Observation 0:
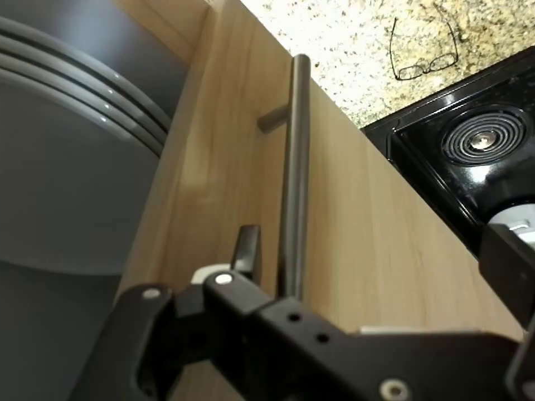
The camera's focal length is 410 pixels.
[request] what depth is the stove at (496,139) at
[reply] Seen from the camera, the stove at (496,139) lies at a depth of 105.5 cm.
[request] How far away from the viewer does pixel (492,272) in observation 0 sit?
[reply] Relative to the camera, pixel (492,272) in observation 0 sits at a depth of 14.6 cm.
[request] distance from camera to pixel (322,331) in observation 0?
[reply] The camera sees pixel (322,331) in observation 0 at a depth of 8.9 cm.
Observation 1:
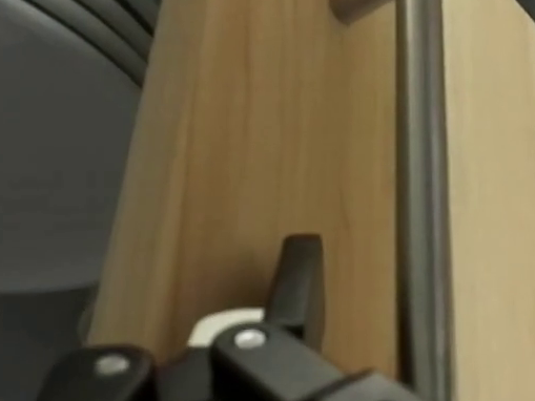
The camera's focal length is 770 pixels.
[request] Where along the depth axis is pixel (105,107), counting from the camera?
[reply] The distance between the lens and pixel (105,107) is 22.9 cm.
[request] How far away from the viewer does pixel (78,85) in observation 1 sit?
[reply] Pixel (78,85) in observation 1 has a depth from the camera of 22.0 cm.
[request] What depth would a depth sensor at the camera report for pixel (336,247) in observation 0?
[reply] The distance between the lens and pixel (336,247) in observation 0 is 25.9 cm.
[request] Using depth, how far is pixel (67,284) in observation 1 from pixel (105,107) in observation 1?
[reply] The straight-line distance between pixel (67,284) in observation 1 and pixel (105,107) in observation 1 is 14.3 cm.
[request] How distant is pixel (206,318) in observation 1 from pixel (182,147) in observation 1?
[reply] The Euclidean distance from pixel (182,147) in observation 1 to pixel (206,318) in observation 1 measures 4.0 cm.
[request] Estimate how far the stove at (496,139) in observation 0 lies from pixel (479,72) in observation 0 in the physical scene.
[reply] The vector from pixel (479,72) in observation 0 to the stove at (496,139) in observation 0 has a length of 20.2 cm.
